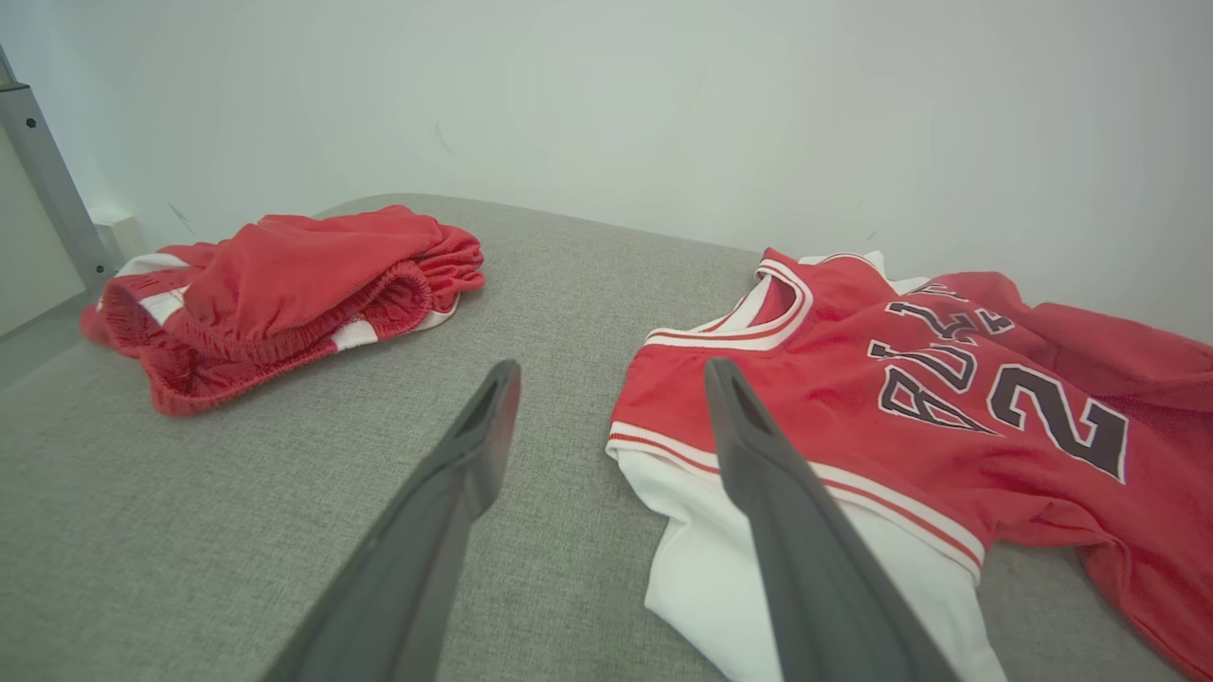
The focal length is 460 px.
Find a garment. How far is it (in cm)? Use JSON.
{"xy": [233, 309], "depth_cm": 19.7}
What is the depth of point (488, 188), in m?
0.64
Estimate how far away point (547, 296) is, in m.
0.32
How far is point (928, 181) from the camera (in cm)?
56.5
